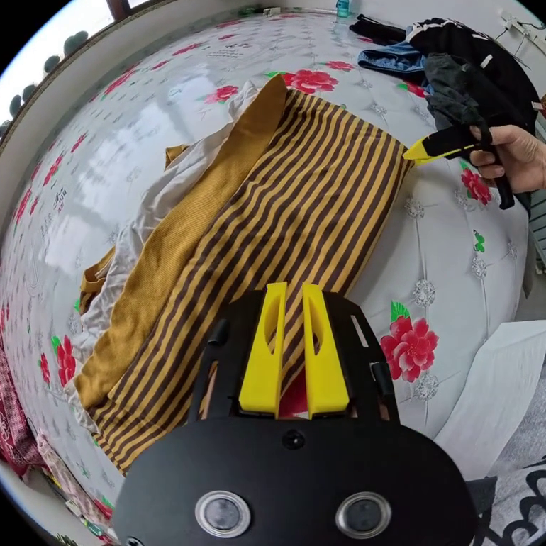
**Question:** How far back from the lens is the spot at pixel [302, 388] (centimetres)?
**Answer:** 17.9 centimetres

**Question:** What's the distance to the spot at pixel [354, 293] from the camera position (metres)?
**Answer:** 0.199 metres

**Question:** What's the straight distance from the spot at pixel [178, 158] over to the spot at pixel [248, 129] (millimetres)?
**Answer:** 99 millimetres

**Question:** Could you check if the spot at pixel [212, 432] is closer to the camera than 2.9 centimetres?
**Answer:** No

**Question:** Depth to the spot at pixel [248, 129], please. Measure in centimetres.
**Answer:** 22.6 centimetres

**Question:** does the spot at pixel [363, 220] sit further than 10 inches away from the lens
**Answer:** No

